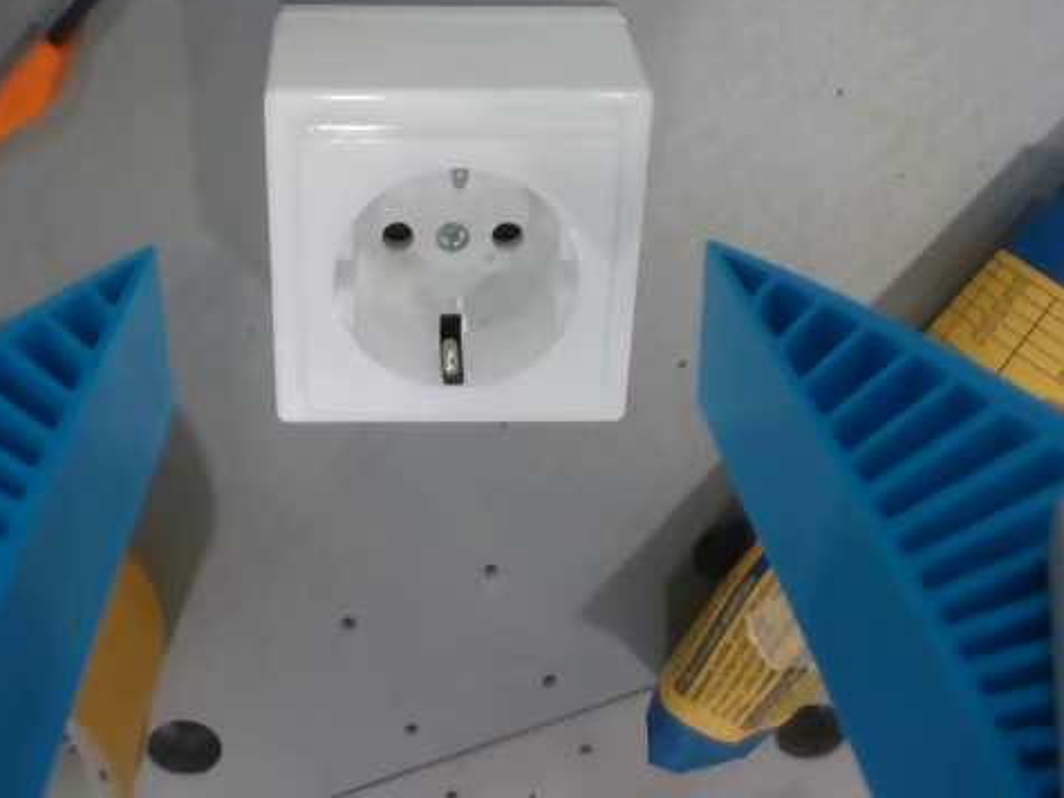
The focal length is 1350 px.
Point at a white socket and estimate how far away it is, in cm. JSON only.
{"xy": [458, 149], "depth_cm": 21.3}
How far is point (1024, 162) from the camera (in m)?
0.269
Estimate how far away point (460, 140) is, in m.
0.212
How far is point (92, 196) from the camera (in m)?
0.265
